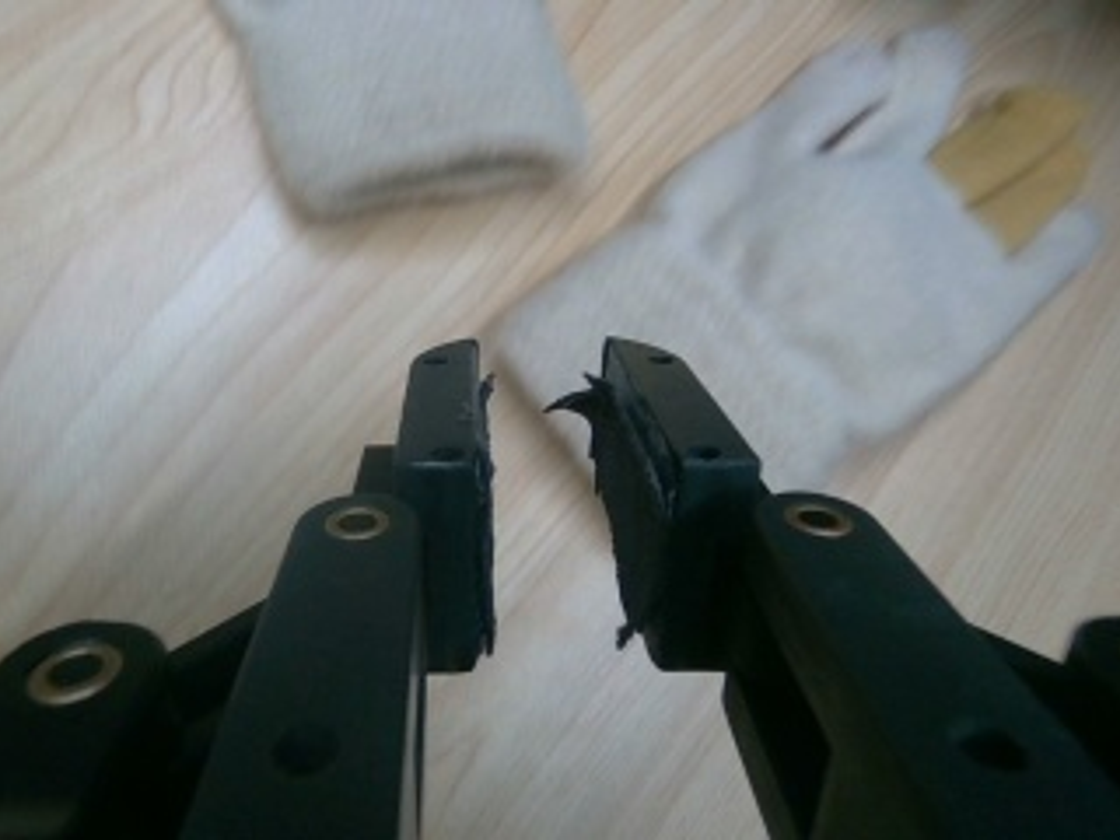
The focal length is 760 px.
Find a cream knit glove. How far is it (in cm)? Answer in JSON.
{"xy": [414, 96], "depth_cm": 17.5}
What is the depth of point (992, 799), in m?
0.047
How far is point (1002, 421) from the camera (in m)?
0.210
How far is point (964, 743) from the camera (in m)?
0.052
